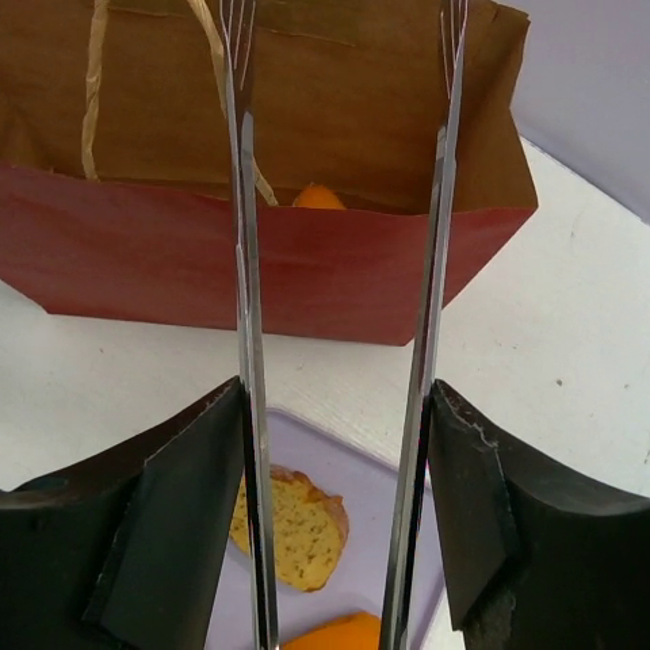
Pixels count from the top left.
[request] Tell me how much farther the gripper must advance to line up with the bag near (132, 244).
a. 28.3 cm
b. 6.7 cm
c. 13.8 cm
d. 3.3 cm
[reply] c.
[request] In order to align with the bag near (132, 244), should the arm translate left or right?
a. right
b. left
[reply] b.
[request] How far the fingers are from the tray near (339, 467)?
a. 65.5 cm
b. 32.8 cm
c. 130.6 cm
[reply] b.
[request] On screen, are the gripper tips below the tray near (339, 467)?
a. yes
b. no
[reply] b.
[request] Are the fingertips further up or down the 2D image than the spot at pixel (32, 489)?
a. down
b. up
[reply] b.
